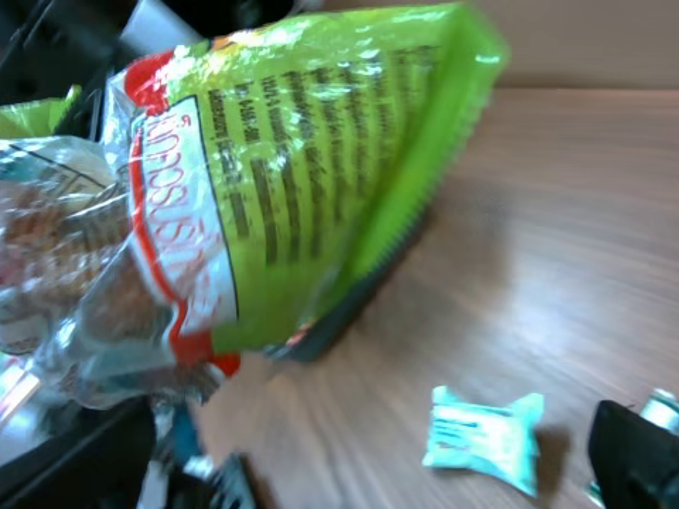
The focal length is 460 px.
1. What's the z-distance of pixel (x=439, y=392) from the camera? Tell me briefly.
Pixel (x=439, y=392) has a depth from the camera of 475 mm.
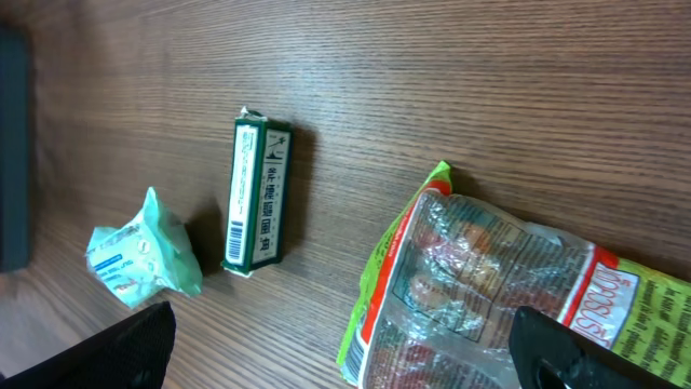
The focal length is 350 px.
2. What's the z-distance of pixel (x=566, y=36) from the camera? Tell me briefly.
Pixel (x=566, y=36) has a depth from the camera of 150 mm.
